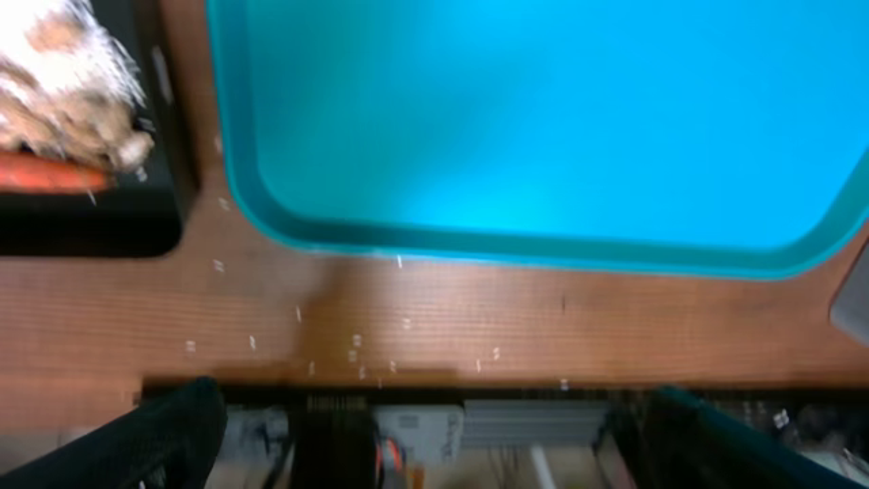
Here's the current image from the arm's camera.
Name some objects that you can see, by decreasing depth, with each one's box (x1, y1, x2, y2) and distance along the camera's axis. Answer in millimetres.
- gray object: [462, 401, 610, 448], 376 mm
- blue plastic tray: [208, 0, 869, 278], 272 mm
- black food tray: [0, 0, 197, 257], 264 mm
- orange carrot: [0, 152, 113, 194], 227 mm

